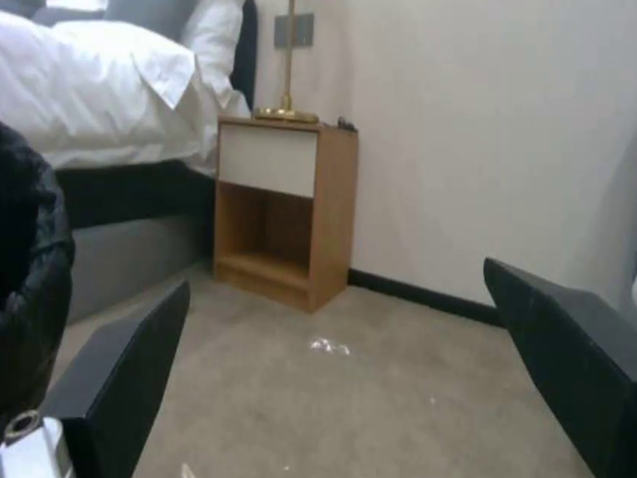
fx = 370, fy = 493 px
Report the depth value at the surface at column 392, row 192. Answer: 1336 mm.
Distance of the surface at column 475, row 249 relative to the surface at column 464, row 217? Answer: 87 mm.
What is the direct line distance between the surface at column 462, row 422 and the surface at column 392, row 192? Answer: 701 mm.
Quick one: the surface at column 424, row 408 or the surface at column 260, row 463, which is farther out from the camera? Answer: The surface at column 424, row 408.
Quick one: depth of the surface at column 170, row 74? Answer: 988 mm.
